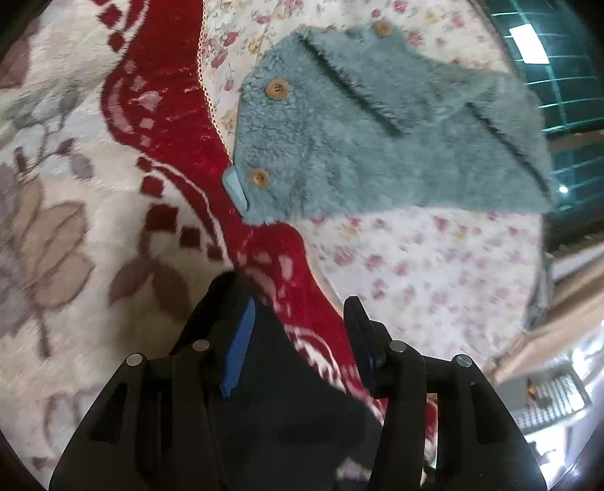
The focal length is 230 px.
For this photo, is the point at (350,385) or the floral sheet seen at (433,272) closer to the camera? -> the point at (350,385)
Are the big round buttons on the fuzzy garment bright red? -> No, they are brown.
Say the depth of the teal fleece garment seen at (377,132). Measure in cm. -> 25.8 cm
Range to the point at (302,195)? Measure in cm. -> 27.3 cm
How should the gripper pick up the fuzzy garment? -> Pinch a fold of the fabric gently.
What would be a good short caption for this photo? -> Gripper above clothing on floral bedding
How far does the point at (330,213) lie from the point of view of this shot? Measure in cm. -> 27.7 cm
